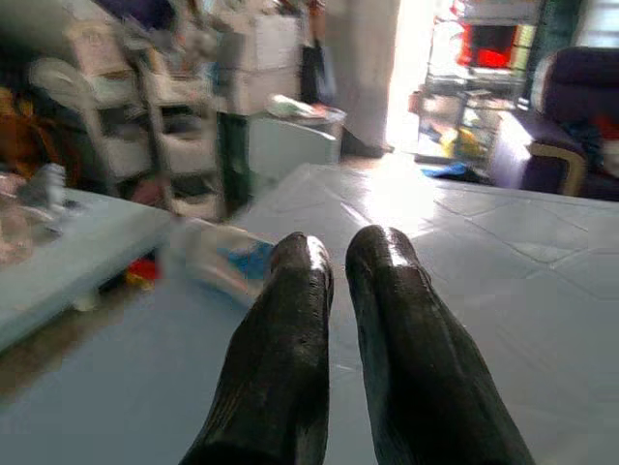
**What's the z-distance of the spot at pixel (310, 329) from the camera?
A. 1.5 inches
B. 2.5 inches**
B

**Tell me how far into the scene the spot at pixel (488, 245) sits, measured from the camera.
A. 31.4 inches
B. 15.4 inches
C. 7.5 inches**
B

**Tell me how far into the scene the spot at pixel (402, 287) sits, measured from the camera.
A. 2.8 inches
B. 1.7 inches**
A

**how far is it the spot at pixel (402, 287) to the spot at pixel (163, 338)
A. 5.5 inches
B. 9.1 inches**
B

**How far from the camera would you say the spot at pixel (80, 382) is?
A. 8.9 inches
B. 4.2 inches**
A

